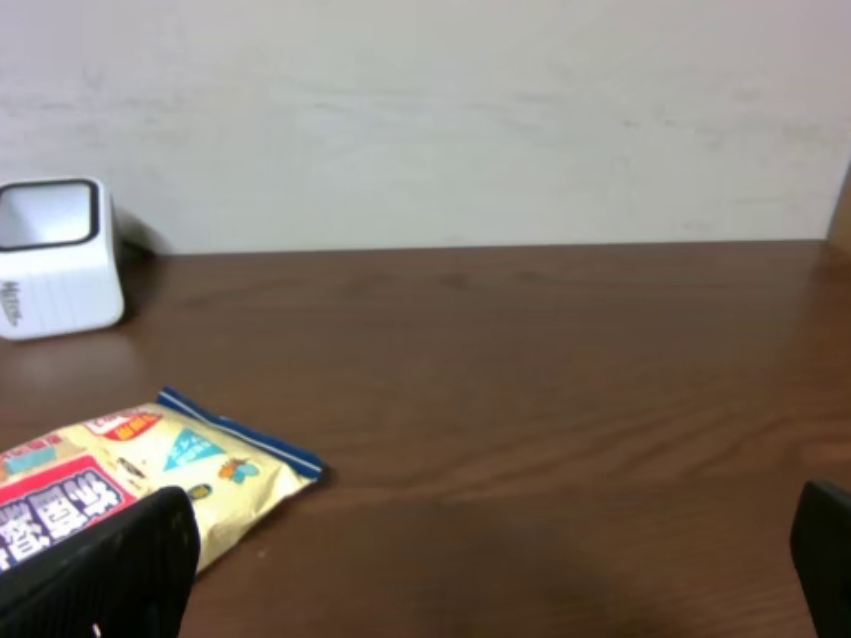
forward gap from the jaw tips along the gripper's axis to the snack bag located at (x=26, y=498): 12.5 centimetres
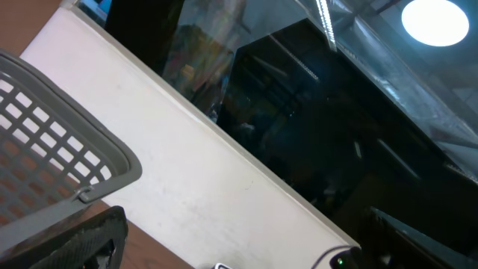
forward gap from the jaw tips along the gripper's axis to the basket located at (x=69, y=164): 24.7 centimetres
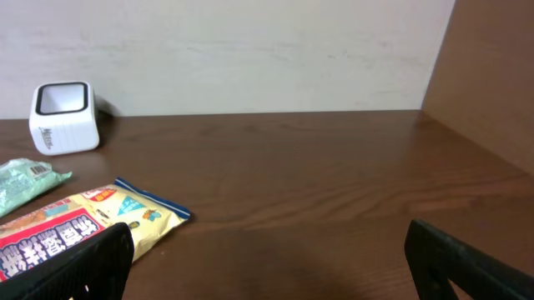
forward gap from the jaw tips along the gripper's axis to the packet located at (x=28, y=177): 22.3 centimetres
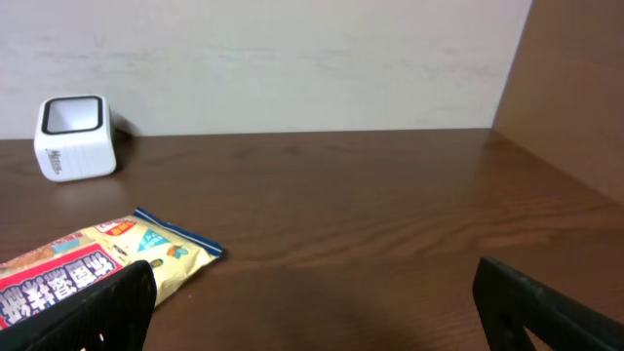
forward gap from the jaw tips along the gripper's axis to the snack bag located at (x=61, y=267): 12.9 centimetres
